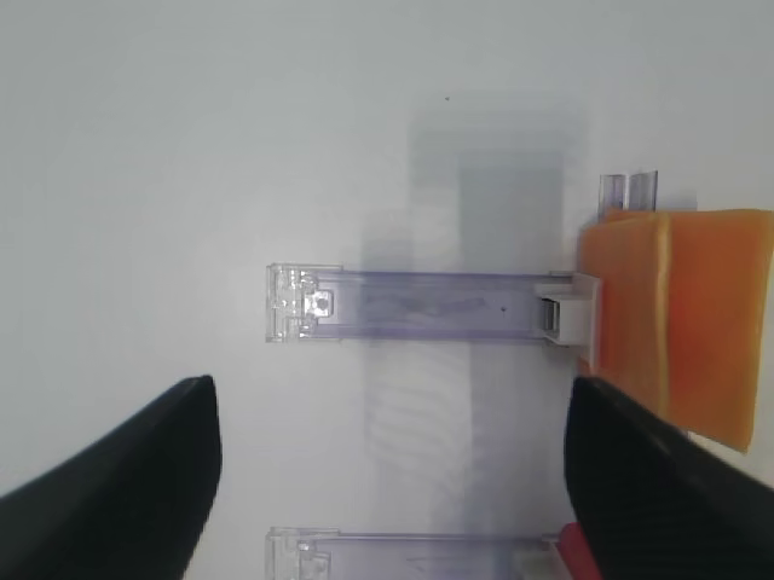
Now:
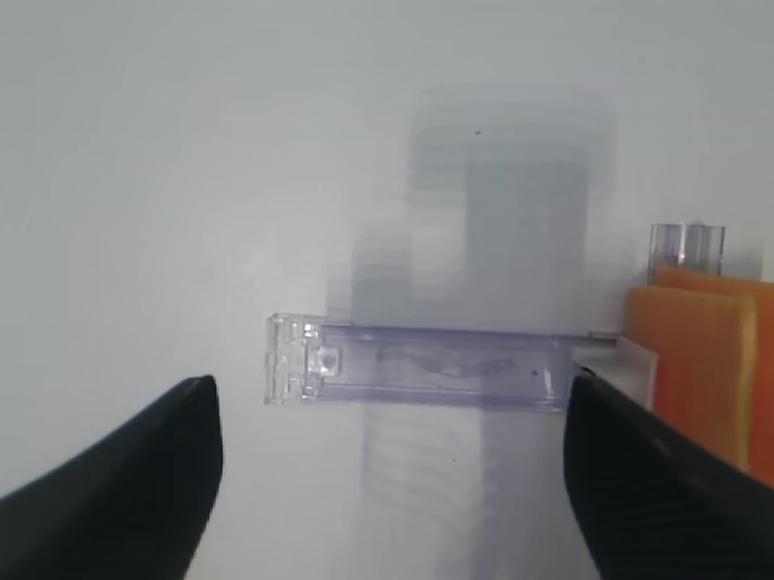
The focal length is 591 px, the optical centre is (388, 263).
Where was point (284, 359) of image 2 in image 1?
[283, 303]
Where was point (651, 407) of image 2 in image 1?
[597, 323]
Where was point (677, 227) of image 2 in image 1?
[622, 177]
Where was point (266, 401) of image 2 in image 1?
[268, 340]
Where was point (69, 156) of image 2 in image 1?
[89, 128]
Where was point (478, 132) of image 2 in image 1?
[447, 98]
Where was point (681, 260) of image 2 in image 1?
[626, 205]
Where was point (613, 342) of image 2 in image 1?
[570, 278]
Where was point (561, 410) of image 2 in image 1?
[527, 340]
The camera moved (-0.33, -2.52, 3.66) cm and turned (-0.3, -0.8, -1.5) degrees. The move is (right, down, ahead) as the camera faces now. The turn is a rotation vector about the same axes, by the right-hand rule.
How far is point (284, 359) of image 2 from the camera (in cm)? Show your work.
Same point in image 1: (283, 303)
Lens distortion: small
Corrected for the turn = (283, 303) rotated by (0.3, 0.8, 1.5) degrees = (291, 297)
Shift in y = 297 − 359 = -62 px
Pixels from centre = 297 − 263 = 34 px
Depth = (focal length × move down − pixels from centre × move ahead) ÷ shift = (591 × (-2.52) − 34 × 3.66) ÷ (-62) = (-1489.32 − 124.44) ÷ (-62) = -1613.76 ÷ (-62) = 26.0 cm
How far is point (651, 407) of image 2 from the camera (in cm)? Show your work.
Same point in image 1: (597, 323)
Lens distortion: small
Corrected for the turn = (597, 323) rotated by (0.3, 0.8, 1.5) degrees = (605, 326)
Shift in y = 326 − 407 = -81 px
Pixels from centre = 326 − 263 = 63 px
Depth = (focal length × move down − pixels from centre × move ahead) ÷ shift = (591 × (-2.52) − 63 × 3.66) ÷ (-81) = (-1489.32 − 230.58) ÷ (-81) = -1719.9 ÷ (-81) = 21.2 cm
